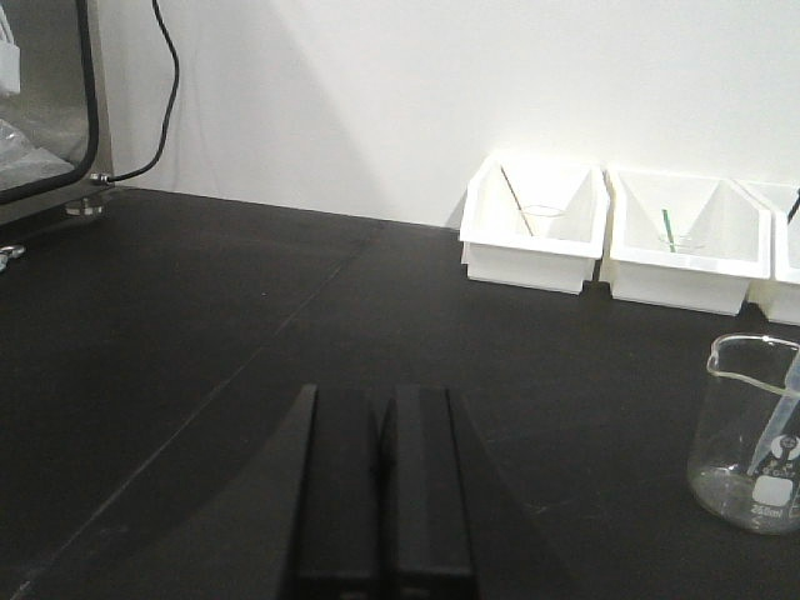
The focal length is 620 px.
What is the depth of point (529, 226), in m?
0.85
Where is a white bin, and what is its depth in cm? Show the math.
Position in the image: (545, 246)
Opposite edges: (464, 212), (602, 231)
Apparent span = sqrt((602 - 464)^2 + (231 - 212)^2) = 139 px
Actual span ≈ 15.0 cm
Distance = focal length * actual span / apparent span = 620 * 15.0 / 139 = 66.9 cm
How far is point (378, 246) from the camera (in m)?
0.81
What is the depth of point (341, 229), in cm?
87.8
